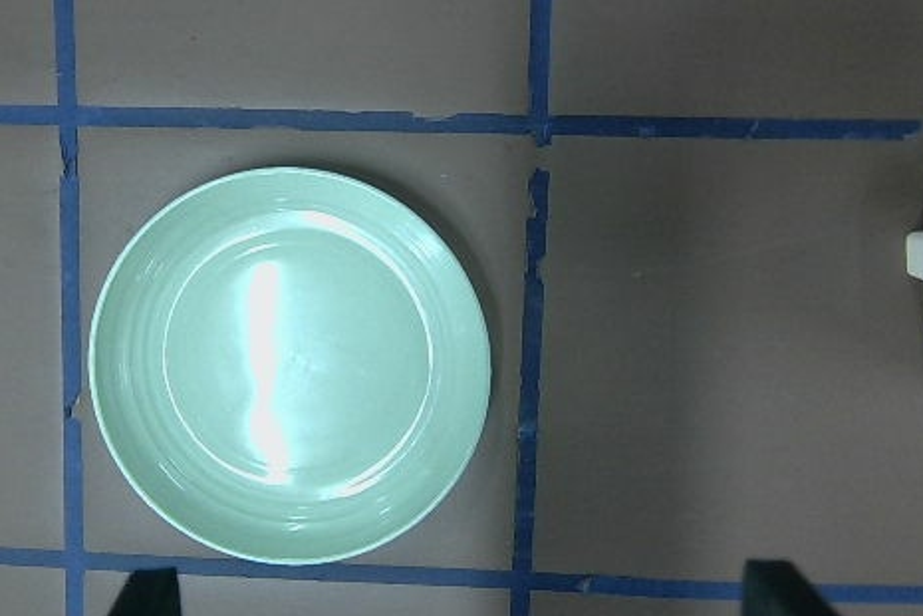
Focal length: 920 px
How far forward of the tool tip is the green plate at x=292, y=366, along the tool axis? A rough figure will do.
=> 32 cm
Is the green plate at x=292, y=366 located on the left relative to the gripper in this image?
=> yes
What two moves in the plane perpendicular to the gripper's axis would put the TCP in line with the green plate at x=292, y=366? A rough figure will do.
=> left: 6 cm / down: 4 cm
